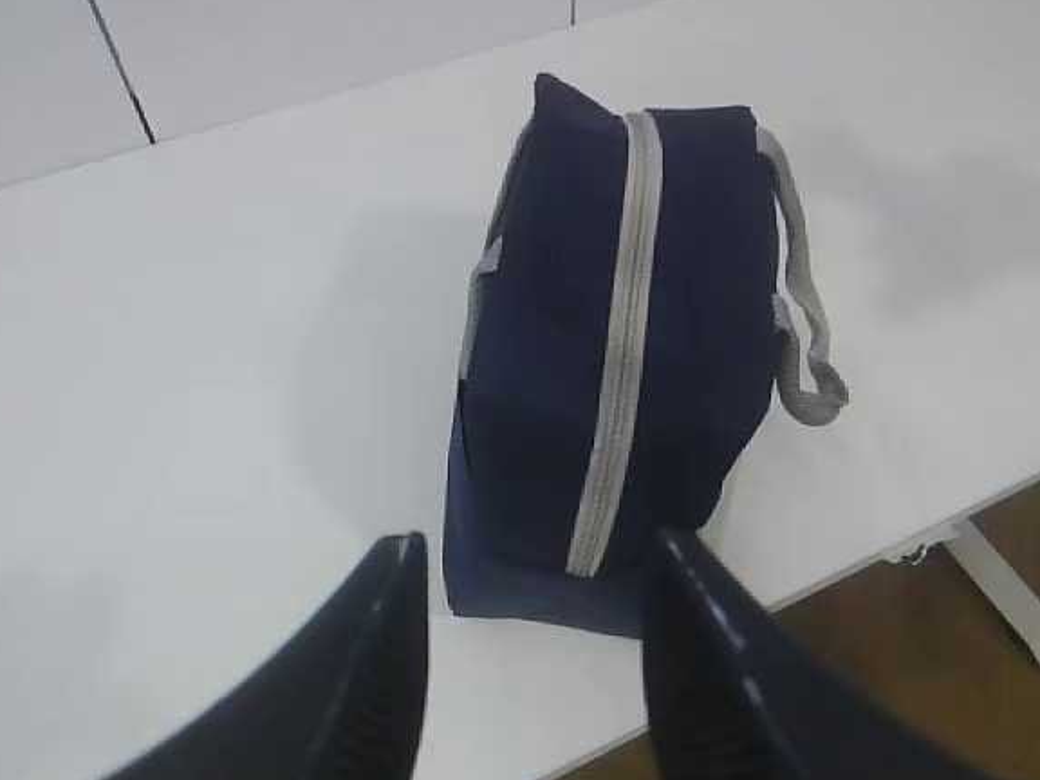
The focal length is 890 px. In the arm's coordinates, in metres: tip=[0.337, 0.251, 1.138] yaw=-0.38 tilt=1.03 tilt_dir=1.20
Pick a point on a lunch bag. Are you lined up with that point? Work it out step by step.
Lunch bag: pixel (631, 322)
Spot straight below the gripper: below the picture
Error right in the picture ≈ 0.038 m
Error up in the picture ≈ 0.186 m
Picture right, in the arm's axes = (cos(yaw), sin(yaw)) = (cos(-0.38), sin(-0.38)) = (0.929, -0.371)
Picture up, in the arm's axes = (-sin(yaw), cos(yaw)) = (0.371, 0.929)
Move = error right × picture right + error up × picture up = 0.038 × (0.929, -0.371) + 0.186 × (0.371, 0.929) = (0.104, 0.159) m
Goal = tip + move = (0.337, 0.251) + (0.104, 0.159) = (0.441, 0.410) m
Length of the move = √(0.104² + 0.159²) = 0.190 m
Lined up (within 0.02 m)? 0.190 ≥ 0.02, so no
